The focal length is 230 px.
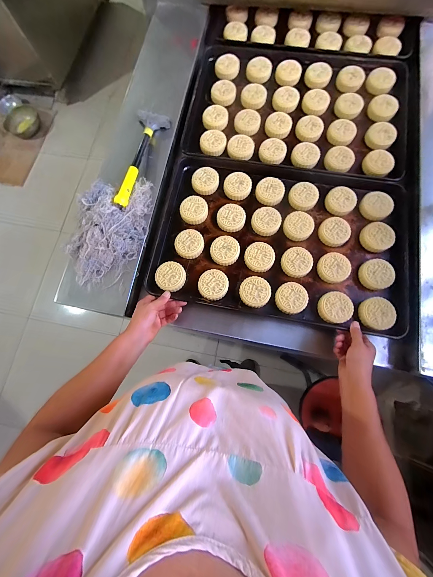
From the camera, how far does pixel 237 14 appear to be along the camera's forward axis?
760 mm

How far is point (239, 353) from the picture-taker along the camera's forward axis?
1.391 meters

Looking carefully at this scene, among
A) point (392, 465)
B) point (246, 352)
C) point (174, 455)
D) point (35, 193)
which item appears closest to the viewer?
point (174, 455)

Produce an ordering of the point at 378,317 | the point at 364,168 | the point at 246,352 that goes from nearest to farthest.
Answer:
the point at 378,317
the point at 364,168
the point at 246,352

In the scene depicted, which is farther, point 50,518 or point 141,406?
point 141,406

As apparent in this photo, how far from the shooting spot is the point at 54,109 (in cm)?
182.2

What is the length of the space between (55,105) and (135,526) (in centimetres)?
259.2

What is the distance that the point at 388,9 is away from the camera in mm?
670

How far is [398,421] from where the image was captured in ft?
3.097

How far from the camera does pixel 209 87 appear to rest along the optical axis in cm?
71.4

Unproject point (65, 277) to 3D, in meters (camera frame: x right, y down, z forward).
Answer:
(-0.363, -0.027, 0.565)

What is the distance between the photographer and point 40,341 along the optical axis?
152.6cm

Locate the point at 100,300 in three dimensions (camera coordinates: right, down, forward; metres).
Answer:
(-0.278, 0.028, 0.563)

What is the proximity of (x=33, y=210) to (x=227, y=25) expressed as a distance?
5.189 ft

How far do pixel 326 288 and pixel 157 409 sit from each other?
0.462 m

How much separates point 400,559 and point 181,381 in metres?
0.270

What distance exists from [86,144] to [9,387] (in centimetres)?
178.7

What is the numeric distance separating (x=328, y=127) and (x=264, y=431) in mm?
776

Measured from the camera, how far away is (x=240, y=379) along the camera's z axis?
1.365ft

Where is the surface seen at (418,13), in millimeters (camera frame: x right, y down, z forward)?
(565, -769, 656)

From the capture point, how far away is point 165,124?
65.1cm

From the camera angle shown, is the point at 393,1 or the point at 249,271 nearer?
the point at 249,271

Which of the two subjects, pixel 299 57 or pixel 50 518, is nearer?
pixel 50 518
